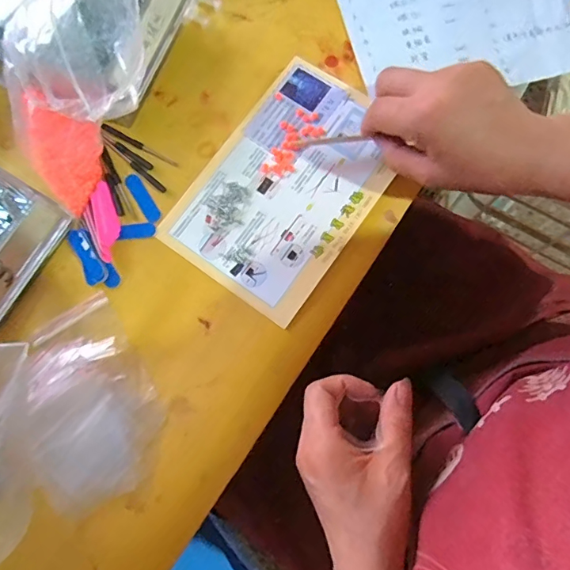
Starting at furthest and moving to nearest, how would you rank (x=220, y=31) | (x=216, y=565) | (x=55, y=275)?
(x=216, y=565) → (x=220, y=31) → (x=55, y=275)

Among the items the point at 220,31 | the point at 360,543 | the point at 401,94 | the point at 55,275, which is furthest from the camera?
the point at 220,31

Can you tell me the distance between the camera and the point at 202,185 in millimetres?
407

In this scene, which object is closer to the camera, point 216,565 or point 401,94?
point 401,94

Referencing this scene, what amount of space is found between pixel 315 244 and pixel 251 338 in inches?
3.67

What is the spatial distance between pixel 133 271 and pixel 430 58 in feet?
1.05

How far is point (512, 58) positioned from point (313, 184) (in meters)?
0.22

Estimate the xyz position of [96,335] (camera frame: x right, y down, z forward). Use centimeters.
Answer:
(-15.3, 4.1, 38.0)

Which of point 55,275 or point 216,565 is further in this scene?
point 216,565

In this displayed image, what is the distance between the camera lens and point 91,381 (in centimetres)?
36.8

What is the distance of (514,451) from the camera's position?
29.8 centimetres

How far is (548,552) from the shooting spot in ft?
0.75

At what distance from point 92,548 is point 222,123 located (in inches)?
14.15

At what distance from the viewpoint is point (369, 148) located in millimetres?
396

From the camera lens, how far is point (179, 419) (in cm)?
36.8

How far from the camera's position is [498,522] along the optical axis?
0.850 ft

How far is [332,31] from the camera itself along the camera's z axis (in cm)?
43.3

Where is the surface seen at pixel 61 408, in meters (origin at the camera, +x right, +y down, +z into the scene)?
(-0.171, 0.094, 0.360)

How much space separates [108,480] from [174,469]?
0.05 m

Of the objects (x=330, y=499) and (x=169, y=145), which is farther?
(x=169, y=145)

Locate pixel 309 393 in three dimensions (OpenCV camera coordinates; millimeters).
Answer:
(18, 79, 346)

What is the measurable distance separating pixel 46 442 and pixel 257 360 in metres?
0.17

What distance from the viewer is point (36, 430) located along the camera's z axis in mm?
352
